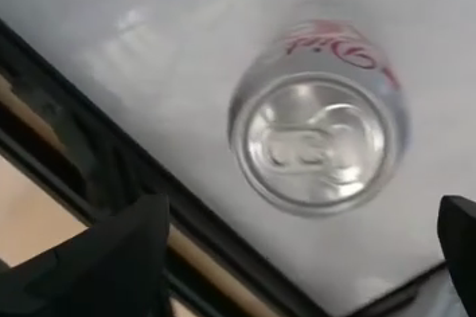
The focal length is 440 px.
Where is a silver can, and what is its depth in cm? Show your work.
Location: (318, 121)
Endpoints: (254, 188), (385, 58)
Size in pixels = sqrt((385 - 254)**2 + (188 - 58)**2) = 185 px
Physical size ~ 6.2 cm
Distance = focal length * physical size / size in pixels = 440 * 6.2 / 185 = 14.7 cm
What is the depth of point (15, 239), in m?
0.36
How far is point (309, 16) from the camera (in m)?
0.25
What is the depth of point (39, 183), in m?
0.31
